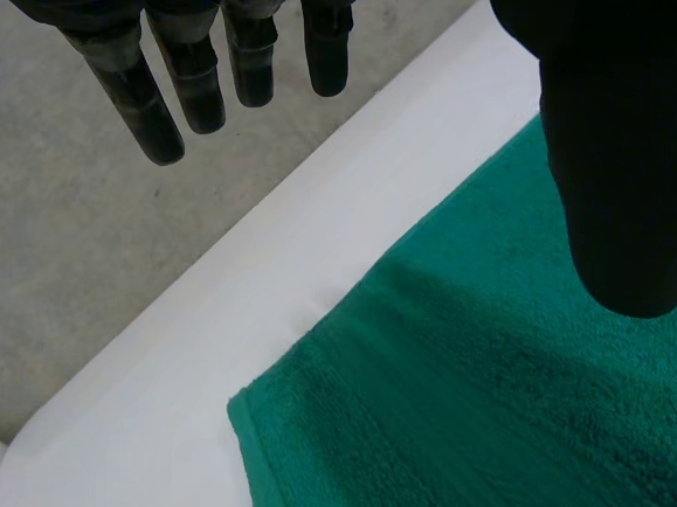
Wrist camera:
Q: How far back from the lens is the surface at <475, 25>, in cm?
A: 66.1 centimetres.
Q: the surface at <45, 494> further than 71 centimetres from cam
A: No.
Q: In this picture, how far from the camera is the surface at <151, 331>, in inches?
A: 21.2 inches.
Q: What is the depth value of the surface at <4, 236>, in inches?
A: 21.2 inches.
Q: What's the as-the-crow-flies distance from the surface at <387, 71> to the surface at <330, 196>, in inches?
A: 12.2 inches.
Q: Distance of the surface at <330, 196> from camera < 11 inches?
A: No.
